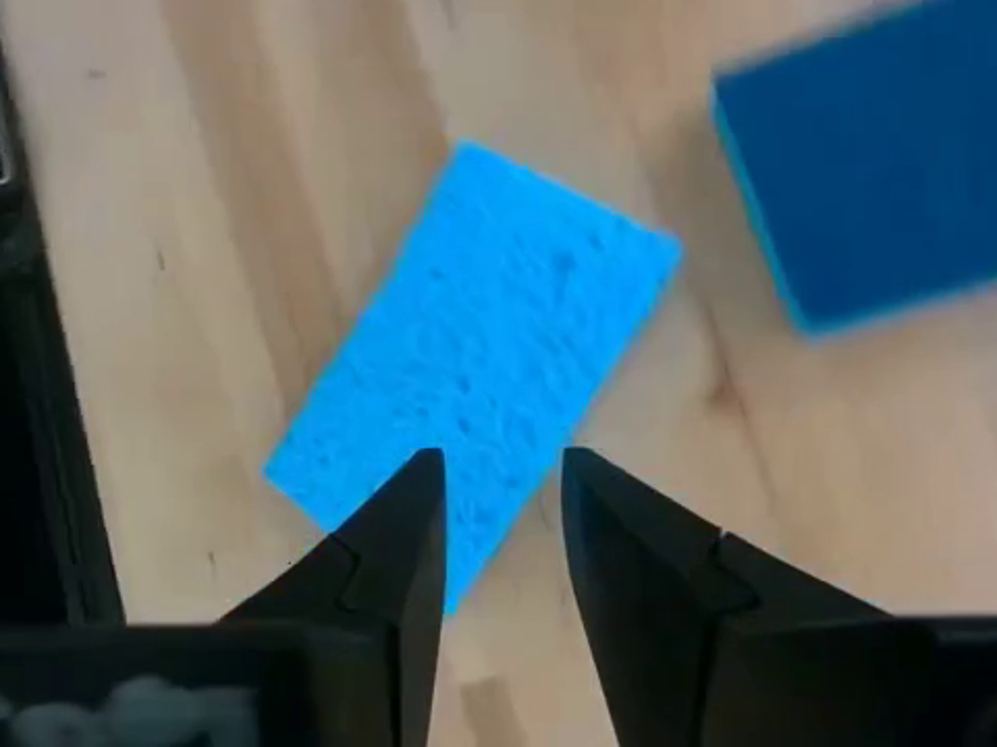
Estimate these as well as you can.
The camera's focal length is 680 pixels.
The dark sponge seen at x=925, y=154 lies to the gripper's right.
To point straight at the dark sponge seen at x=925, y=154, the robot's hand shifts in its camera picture up.
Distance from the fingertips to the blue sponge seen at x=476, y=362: 6 cm.
